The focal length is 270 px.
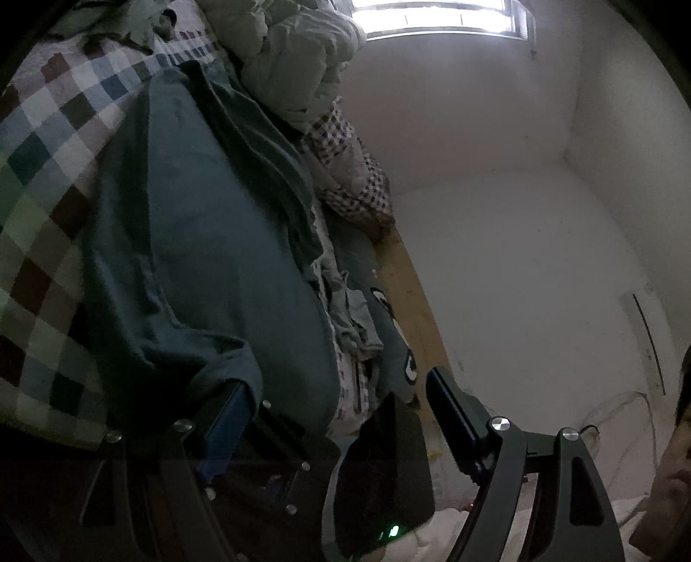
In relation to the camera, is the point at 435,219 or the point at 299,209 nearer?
the point at 299,209

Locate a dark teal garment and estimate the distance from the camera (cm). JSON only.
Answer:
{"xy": [194, 241], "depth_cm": 19.8}

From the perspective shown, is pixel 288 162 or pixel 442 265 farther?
pixel 442 265

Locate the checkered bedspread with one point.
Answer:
(47, 182)

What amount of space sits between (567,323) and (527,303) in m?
0.309

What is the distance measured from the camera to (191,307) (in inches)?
7.37

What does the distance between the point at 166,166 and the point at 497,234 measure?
5.957 ft

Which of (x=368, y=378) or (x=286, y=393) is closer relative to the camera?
(x=286, y=393)

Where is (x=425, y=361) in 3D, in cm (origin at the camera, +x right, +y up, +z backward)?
(42.4, -30.5, -123.9)

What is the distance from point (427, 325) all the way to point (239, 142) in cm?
123.4

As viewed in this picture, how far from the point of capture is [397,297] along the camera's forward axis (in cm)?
142.6

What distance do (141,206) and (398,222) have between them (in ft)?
5.707

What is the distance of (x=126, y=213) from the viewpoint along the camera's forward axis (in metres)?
0.122

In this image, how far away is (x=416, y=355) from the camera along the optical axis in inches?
49.66

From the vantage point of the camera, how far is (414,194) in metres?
1.800

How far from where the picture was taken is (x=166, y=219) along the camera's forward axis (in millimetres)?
165

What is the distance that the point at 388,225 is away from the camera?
1.473 m

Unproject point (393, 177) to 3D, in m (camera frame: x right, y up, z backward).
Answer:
(0.381, 0.858, -1.704)

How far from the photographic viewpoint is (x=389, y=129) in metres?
1.369
